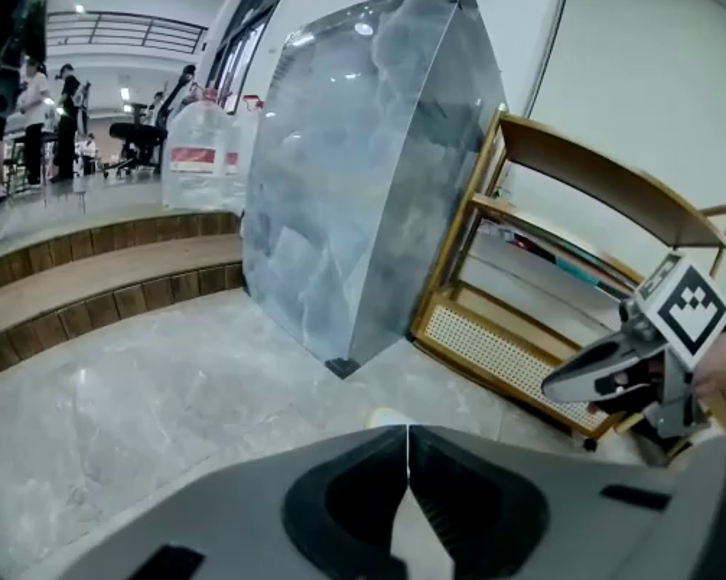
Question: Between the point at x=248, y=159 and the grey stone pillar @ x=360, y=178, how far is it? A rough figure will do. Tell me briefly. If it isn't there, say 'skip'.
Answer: Estimated: 865 millimeters.

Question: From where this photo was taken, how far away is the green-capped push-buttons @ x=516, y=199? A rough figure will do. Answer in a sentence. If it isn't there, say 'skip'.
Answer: skip

